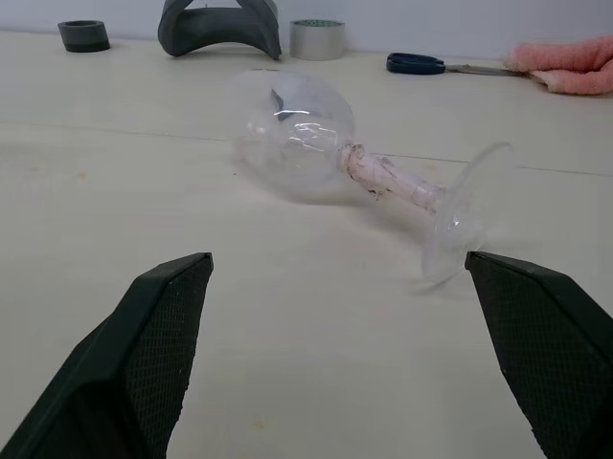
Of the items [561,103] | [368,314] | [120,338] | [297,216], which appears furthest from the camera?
[561,103]

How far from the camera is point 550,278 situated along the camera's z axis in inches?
2.96

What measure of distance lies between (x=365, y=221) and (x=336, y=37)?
444 mm

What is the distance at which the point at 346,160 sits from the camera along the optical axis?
0.756 ft

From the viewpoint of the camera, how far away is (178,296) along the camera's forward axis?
0.077 m

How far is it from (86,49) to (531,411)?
2.234ft

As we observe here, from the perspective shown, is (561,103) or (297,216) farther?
(561,103)

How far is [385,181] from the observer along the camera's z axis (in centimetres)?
21.3

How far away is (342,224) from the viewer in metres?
0.219

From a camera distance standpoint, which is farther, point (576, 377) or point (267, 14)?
point (267, 14)

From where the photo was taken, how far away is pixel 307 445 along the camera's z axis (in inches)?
4.49

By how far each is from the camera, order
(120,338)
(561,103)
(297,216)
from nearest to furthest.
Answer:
(120,338)
(297,216)
(561,103)

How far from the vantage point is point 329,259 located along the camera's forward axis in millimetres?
195

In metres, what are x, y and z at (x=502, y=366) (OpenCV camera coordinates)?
(0.045, 0.031, 0.085)

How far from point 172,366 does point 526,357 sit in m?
0.071

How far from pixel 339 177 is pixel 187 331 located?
0.178 meters

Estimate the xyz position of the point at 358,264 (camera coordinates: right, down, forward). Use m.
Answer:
(0.027, 0.018, 0.192)

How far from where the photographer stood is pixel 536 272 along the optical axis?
0.079 meters

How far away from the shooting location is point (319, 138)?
0.242m

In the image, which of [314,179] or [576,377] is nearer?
[576,377]

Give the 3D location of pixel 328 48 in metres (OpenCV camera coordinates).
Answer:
(0.034, -0.270, 0.561)

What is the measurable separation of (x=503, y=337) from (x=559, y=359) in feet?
0.058
